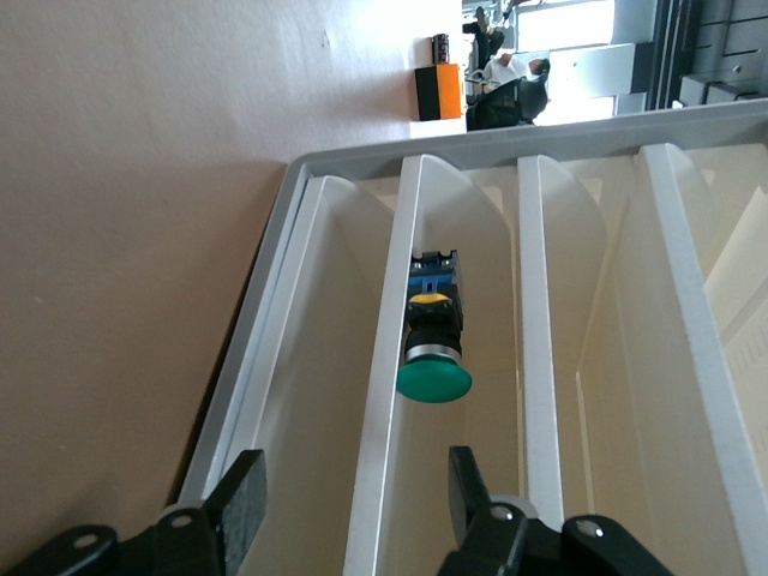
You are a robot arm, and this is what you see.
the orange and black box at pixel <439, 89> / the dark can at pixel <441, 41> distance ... 17.3 cm.
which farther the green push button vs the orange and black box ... The orange and black box.
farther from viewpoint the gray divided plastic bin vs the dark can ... The dark can.
